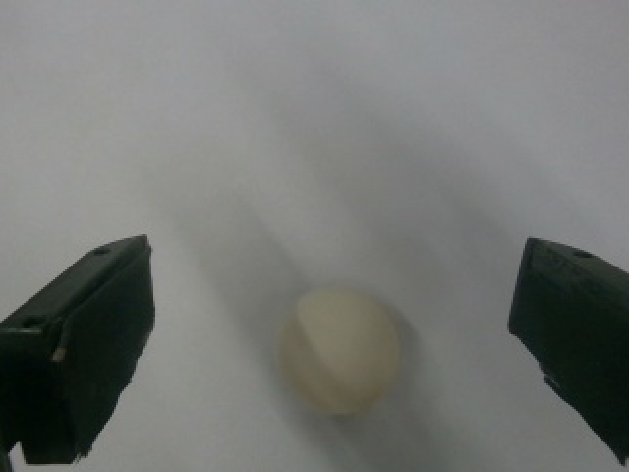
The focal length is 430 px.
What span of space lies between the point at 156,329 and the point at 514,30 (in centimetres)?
19.8

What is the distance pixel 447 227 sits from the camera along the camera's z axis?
0.172 m

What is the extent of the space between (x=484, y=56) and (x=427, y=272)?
0.100 meters

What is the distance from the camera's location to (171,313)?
0.162m

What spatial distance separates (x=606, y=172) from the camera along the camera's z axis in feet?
0.585

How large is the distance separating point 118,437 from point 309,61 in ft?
0.557

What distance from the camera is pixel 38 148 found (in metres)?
0.177

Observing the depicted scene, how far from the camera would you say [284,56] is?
189 millimetres

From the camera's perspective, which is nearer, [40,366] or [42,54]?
[40,366]

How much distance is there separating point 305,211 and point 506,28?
12.2 centimetres

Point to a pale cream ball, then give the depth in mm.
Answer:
(339, 349), 124 mm

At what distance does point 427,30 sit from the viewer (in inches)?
7.59

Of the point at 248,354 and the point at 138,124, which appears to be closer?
the point at 248,354

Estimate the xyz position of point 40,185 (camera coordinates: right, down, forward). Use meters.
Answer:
(-0.116, -0.021, 0.173)

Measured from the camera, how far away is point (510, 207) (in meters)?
0.174

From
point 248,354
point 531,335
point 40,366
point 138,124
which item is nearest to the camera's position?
point 40,366

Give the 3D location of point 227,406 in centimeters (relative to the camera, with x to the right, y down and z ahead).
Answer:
(-3.2, 6.3, 15.5)

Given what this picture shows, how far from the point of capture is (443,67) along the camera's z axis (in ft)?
0.618
